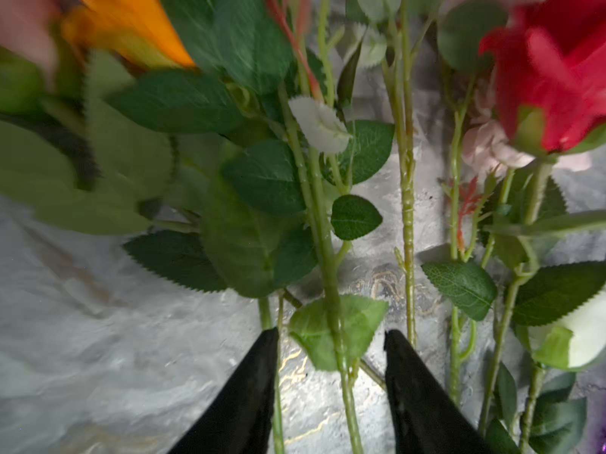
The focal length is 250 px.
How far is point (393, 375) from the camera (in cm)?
8.3
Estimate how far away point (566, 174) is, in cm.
19.5
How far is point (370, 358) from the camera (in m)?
0.15
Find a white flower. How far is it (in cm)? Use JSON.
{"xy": [600, 320], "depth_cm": 14.4}
